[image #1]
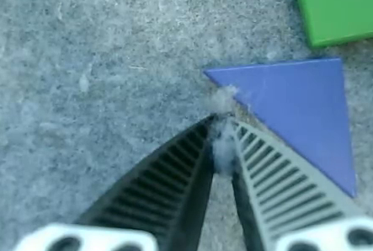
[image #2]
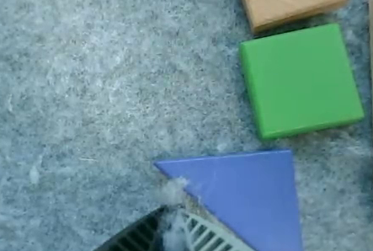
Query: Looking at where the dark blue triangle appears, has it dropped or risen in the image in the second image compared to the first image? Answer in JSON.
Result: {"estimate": "dropped"}
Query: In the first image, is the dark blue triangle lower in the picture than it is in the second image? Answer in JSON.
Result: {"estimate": "no"}
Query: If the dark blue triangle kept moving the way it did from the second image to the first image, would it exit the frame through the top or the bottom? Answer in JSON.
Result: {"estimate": "the top"}
